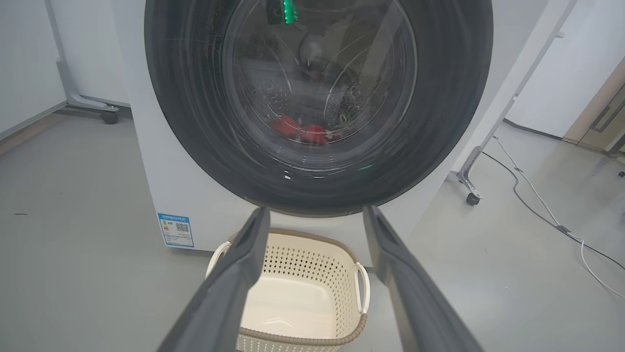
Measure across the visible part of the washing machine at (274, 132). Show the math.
Real size ≈ 49.3 cm
Opposite edges: (136, 132), (464, 132)
Size in pixels = 464 − 136 = 328 px
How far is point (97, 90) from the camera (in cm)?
88.6
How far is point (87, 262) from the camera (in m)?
0.48
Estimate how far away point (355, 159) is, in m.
0.42
